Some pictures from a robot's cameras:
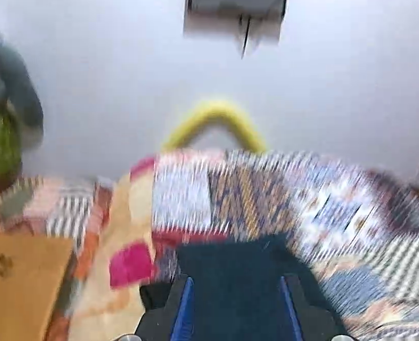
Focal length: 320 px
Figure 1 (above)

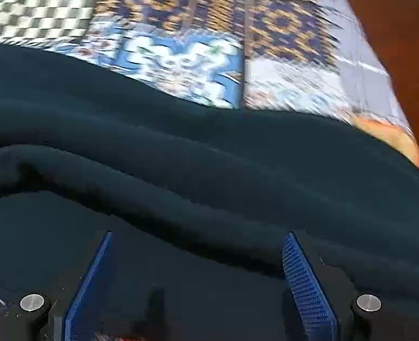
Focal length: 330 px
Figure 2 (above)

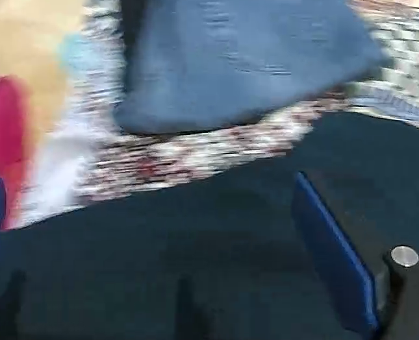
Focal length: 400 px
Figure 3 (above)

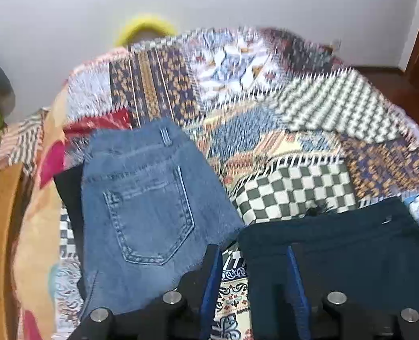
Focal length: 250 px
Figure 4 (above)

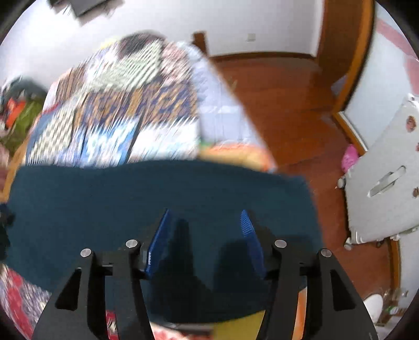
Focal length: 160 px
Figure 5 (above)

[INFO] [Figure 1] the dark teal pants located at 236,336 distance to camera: 33.5 cm
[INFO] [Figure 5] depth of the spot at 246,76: 112.6 cm
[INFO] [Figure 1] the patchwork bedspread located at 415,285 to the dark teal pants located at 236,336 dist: 33.5 cm
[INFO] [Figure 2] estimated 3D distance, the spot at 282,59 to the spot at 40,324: 32.6 cm
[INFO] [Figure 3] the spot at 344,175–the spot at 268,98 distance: 10.9 cm
